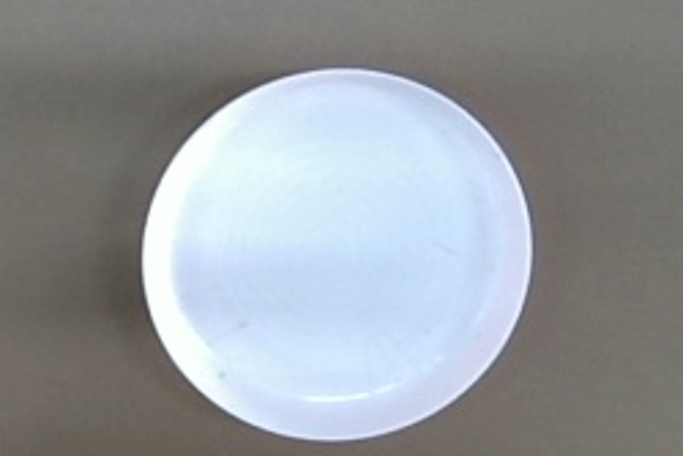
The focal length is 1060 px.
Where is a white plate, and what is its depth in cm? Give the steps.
Pixel: (337, 258)
Endpoints: (143, 253), (531, 253)
Apparent span = 531 - 143 = 388 px
True span ≈ 18.7 cm
Depth = focal length × true span / apparent span = 1060 × 18.7 / 388 = 51.1 cm
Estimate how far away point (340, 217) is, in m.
0.516
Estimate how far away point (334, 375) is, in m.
0.534
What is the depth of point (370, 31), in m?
0.498
